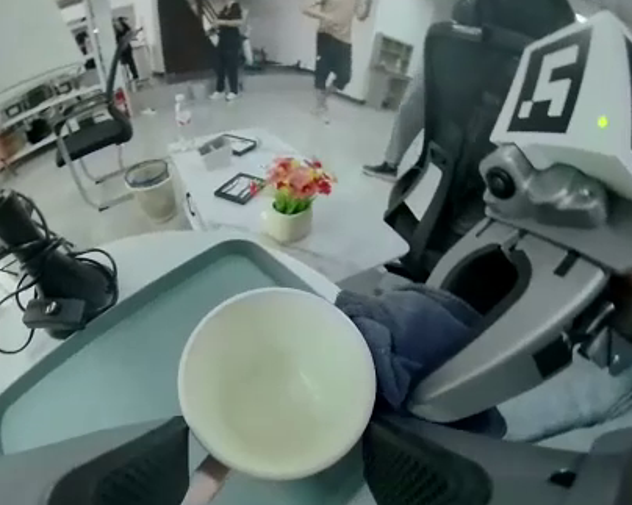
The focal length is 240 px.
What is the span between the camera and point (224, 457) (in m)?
0.052

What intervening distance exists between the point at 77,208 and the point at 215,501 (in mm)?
1943

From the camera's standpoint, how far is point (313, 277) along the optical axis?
0.801ft

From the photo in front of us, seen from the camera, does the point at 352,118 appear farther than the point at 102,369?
Yes

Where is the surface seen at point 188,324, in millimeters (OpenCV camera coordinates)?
(-111, 60, 180)

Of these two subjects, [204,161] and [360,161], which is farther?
[360,161]

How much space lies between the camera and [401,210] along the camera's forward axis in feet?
2.597

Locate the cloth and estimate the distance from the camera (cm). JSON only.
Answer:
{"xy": [416, 343], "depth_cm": 10.2}

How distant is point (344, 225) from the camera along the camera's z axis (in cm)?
70.4

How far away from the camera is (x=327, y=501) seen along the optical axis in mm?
107

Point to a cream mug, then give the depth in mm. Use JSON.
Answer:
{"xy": [277, 382], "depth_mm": 78}

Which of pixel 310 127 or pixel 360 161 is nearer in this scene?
pixel 360 161

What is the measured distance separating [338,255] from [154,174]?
1.067 metres

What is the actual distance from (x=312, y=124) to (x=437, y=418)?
3.189m

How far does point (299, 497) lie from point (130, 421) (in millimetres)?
137

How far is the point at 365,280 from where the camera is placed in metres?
0.596

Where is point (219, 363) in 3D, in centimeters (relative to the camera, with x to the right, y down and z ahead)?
(-3.4, 3.9, 7.3)

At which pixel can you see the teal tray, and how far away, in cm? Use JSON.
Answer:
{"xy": [94, 374], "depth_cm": 12.6}

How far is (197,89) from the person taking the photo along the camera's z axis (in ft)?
10.359

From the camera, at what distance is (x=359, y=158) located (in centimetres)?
233.6
